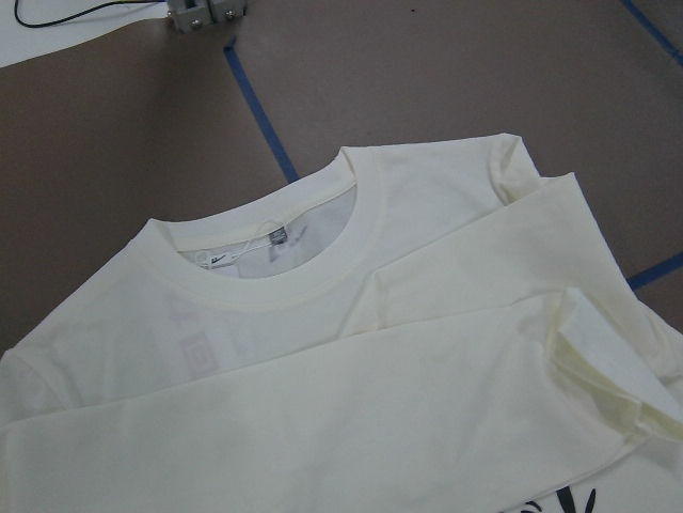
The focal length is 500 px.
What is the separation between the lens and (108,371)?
1.104 ft

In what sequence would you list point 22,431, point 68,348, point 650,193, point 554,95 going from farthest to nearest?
point 554,95 → point 650,193 → point 68,348 → point 22,431

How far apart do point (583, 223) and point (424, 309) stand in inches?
5.39

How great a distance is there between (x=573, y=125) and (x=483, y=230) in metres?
0.14

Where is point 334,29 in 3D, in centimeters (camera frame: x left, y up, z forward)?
(0.7, 22.0, 47.4)

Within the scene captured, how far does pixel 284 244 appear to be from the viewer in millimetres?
379

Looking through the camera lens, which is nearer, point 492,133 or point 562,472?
point 562,472

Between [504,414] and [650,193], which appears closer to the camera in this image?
[504,414]

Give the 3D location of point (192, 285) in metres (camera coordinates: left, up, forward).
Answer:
(0.109, -0.019, 0.363)

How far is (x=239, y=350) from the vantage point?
346 millimetres

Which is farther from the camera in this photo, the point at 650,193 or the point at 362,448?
the point at 650,193

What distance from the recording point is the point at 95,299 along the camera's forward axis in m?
0.36

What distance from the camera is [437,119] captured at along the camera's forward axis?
43.7 cm

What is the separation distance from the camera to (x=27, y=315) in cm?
35.1

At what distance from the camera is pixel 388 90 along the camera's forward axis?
0.45 meters

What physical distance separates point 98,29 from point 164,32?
210 mm

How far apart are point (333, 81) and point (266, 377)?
0.27 m

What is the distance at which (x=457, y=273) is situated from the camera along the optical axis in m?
0.37

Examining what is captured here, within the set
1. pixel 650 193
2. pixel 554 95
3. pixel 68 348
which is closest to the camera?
pixel 68 348

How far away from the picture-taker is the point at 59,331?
346 millimetres

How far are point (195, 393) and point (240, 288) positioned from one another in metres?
0.08

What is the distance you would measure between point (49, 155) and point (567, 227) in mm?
415

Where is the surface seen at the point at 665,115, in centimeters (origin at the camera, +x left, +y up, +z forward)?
(-29.3, 13.0, 44.8)
